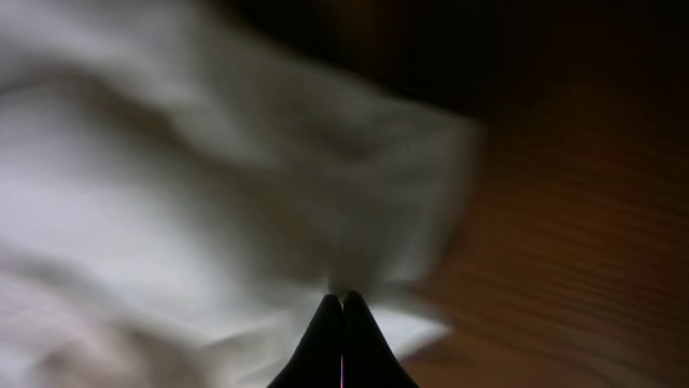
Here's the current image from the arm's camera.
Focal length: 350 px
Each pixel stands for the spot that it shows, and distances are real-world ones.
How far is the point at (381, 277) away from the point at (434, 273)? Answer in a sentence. From the point at (381, 277) to the point at (434, 273) it is 2.2 centimeters.
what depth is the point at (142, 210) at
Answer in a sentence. From the viewpoint of this photo, the point at (142, 210) is 13.4 centimeters away.
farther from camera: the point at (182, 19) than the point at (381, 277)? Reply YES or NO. NO
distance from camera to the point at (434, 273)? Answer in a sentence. From where the picture was taken, the point at (434, 273) is about 14.2 centimeters away.
